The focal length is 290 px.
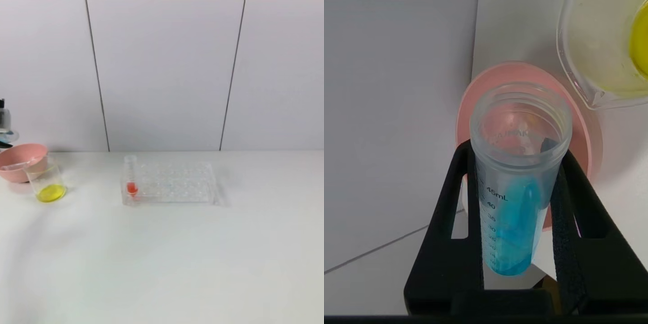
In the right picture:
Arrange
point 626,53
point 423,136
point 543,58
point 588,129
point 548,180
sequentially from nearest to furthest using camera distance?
1. point 548,180
2. point 588,129
3. point 626,53
4. point 543,58
5. point 423,136

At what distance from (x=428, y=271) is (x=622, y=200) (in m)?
0.252

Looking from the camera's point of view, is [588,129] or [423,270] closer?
[423,270]

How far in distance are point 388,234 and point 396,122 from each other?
0.482ft

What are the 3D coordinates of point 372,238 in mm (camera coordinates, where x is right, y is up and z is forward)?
(-138, -93, 353)

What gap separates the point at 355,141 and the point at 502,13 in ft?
0.682

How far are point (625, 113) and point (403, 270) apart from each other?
35.2 centimetres

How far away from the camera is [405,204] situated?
1.221ft

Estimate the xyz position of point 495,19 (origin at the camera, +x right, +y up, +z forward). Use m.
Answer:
(0.011, 0.160, 0.325)

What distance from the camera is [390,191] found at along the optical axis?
0.348 metres

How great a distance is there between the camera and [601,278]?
0.067 m

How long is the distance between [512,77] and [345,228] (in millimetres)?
241

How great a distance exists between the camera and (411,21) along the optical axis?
0.288m

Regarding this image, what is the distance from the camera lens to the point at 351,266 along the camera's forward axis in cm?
34.5

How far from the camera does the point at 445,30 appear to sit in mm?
320

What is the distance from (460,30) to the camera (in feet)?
1.096

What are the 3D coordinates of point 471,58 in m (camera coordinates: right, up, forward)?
(-0.019, 0.129, 0.362)

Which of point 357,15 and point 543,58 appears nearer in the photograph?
point 357,15

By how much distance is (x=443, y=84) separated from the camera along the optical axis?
0.346 m

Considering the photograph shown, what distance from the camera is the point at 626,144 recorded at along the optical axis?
0.859 ft

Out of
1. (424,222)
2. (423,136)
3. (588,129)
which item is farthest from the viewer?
(424,222)

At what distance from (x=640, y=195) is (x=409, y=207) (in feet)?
0.883

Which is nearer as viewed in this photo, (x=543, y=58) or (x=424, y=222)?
(x=543, y=58)
